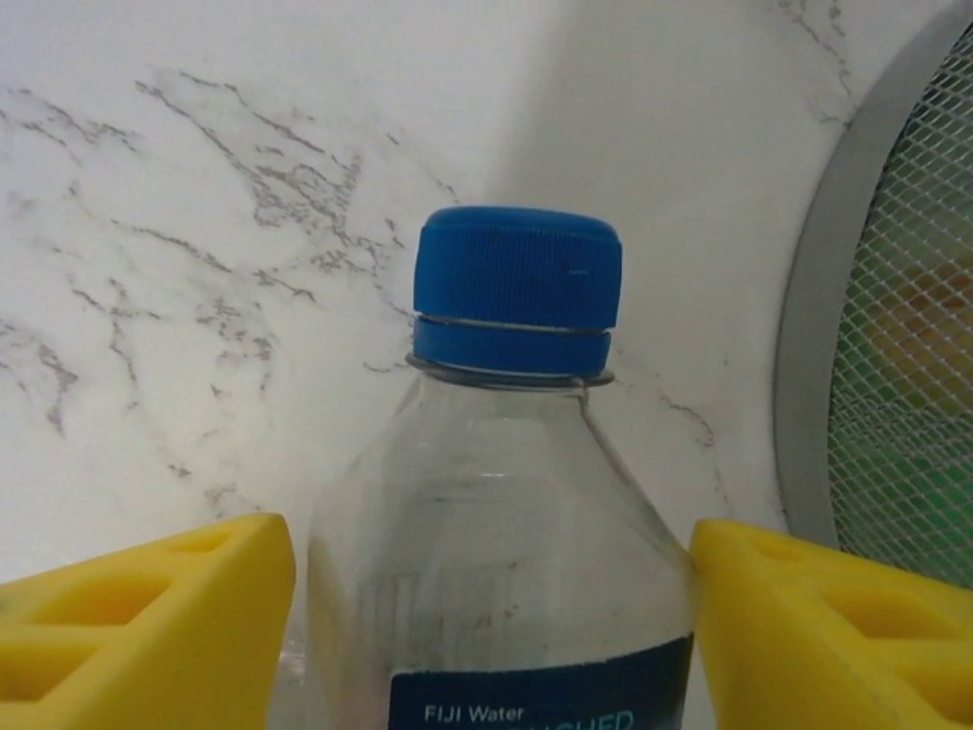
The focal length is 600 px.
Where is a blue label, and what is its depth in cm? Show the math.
Location: (636, 691)
Edge pixels: (393, 683), (686, 683)
Size in the image = 686 − 393 = 293 px
Physical size ≈ 4.0 cm
Distance from the camera = focal length × physical size ÷ size in the image = 600 × 4.0 ÷ 293 = 8.2 cm
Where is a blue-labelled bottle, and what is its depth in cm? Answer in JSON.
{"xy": [497, 581], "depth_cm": 7.4}
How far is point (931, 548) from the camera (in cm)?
10.6
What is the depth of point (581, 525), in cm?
7.9
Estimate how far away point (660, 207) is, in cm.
12.6
